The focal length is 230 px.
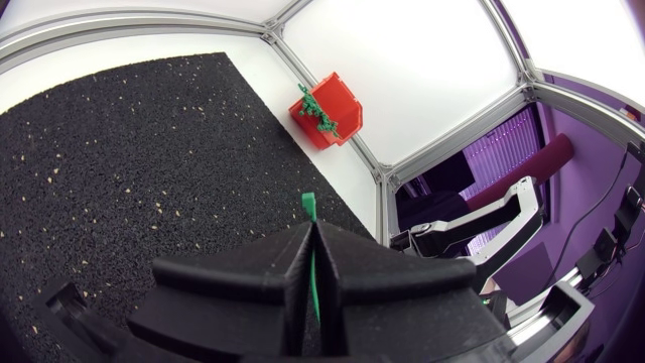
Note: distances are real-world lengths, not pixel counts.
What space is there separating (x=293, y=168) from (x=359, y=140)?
45.9 cm

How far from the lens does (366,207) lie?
24.83 inches

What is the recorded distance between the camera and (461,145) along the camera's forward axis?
0.724 meters

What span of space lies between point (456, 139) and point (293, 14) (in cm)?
74.2

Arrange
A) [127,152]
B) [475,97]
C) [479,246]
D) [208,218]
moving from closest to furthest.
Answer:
1. [127,152]
2. [208,218]
3. [475,97]
4. [479,246]

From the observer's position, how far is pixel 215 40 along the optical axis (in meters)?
0.446

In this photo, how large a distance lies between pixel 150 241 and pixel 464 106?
0.922 meters

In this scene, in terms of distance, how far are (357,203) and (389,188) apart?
0.256 m

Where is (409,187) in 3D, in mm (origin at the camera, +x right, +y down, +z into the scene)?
(644, 150, 1427)

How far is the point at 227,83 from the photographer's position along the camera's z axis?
0.383m

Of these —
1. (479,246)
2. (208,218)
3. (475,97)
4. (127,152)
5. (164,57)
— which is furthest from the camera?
(479,246)

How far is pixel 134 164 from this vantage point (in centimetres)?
18.0

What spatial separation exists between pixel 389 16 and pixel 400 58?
0.156m

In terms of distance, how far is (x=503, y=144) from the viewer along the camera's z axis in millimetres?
2096

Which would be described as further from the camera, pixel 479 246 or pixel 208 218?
pixel 479 246

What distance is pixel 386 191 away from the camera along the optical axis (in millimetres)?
753

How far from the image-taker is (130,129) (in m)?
0.190

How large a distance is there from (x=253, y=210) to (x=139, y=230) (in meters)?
0.154

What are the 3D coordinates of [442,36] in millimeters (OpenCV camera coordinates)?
(447, -440, 604)

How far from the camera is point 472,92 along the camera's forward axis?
0.657 metres

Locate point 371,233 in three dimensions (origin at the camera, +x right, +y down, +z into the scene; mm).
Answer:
(152, 180, 566)

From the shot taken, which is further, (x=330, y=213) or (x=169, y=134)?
(x=330, y=213)

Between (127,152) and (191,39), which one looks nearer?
(127,152)
